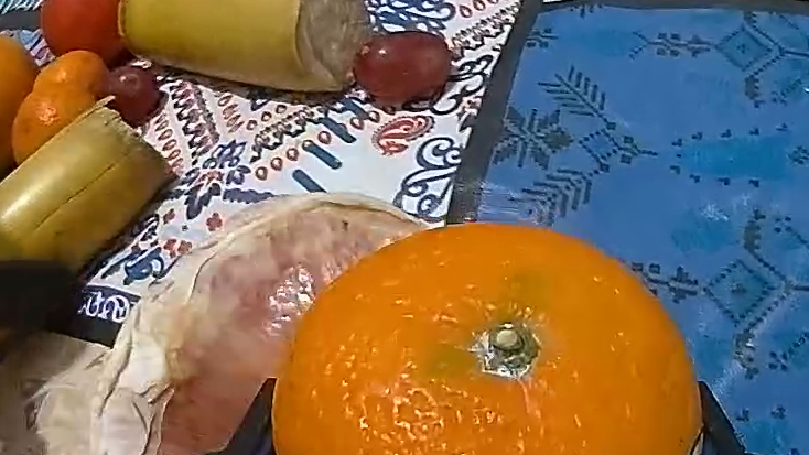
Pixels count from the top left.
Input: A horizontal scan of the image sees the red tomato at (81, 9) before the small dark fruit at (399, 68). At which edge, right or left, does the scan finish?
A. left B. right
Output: B
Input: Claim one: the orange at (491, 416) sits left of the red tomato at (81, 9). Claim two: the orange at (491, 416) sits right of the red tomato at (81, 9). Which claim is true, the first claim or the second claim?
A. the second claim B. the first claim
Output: A
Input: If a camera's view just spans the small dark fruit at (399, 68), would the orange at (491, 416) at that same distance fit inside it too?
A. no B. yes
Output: A
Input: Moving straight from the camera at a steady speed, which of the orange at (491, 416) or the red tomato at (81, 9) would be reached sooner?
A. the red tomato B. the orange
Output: B
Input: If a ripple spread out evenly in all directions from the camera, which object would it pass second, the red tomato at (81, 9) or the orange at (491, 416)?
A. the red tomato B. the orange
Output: A
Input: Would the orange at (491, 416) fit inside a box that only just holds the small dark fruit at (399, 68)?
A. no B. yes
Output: A
